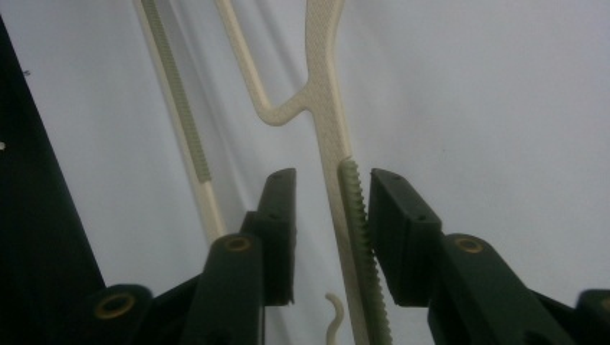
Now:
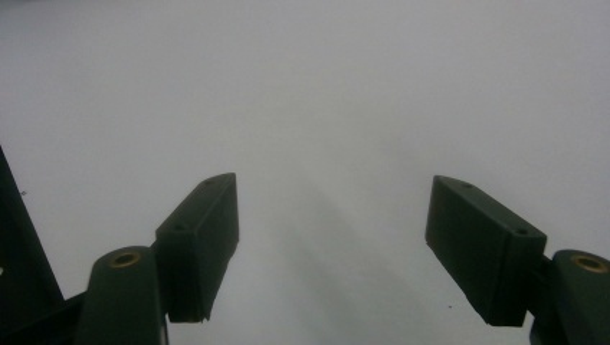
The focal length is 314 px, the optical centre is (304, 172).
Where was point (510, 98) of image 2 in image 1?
[590, 82]
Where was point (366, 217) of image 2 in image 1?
hidden
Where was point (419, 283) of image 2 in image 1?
hidden
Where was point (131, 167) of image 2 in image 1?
[150, 69]
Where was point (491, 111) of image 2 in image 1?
[564, 94]
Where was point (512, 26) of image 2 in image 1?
out of view
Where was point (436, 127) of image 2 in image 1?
[498, 99]
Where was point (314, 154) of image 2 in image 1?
[357, 100]
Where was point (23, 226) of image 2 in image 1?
[28, 112]
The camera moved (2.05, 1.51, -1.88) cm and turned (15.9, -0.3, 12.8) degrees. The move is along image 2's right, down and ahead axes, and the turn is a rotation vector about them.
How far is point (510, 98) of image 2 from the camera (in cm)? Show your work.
In image 1: (590, 82)
Lens distortion: small
With the camera's turn undone = (590, 82) rotated by (-15.9, 0.3, -12.8) degrees = (558, 114)
Parallax in x = 558 - 510 = 48 px
Pixels from centre = 558 - 304 = 254 px
Depth = (focal length * move right - pixels from centre * move ahead) / parallax = (314 * 2.05 - 254 * (-1.88)) / 48 = (643.7 - (-477.52)) / 48 = 1121.22 / 48 = 23.4 cm
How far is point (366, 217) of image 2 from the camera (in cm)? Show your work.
In image 1: hidden, so can't triangulate
Depth ~ 18.5 cm
